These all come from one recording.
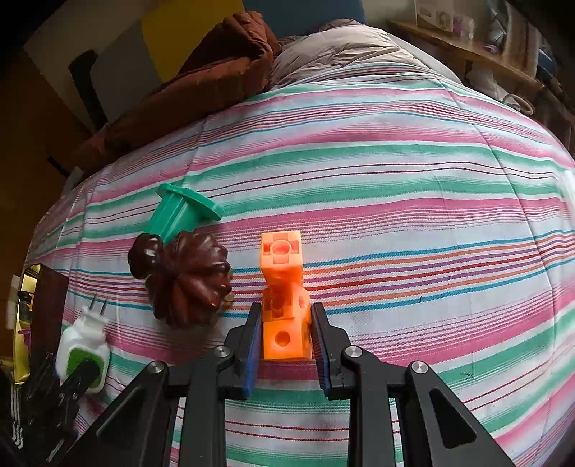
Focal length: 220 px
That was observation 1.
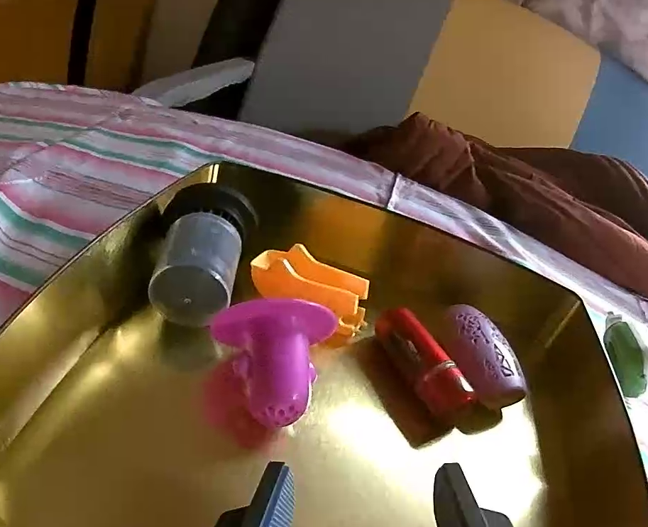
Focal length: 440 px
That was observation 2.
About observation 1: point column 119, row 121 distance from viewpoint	0.26 metres.
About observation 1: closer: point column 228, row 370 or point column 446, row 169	Point column 228, row 370.
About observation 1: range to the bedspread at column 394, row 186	0.14 metres.
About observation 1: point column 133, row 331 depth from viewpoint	0.14 metres.
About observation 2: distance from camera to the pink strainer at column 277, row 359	0.17 metres.
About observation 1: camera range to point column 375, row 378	0.06 metres.
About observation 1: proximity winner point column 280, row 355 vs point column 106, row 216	Point column 280, row 355.
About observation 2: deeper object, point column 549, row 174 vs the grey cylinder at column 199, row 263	Point column 549, row 174.
